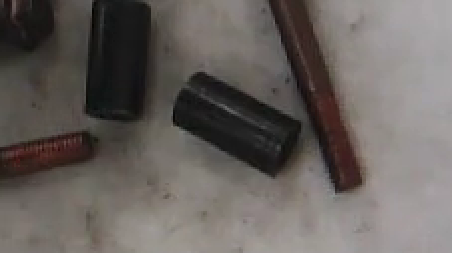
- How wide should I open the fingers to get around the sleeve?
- 17 millimeters
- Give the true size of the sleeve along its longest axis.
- 36 millimeters
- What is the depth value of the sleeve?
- 276 millimeters
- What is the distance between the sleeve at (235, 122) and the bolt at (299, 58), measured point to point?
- 26 millimeters
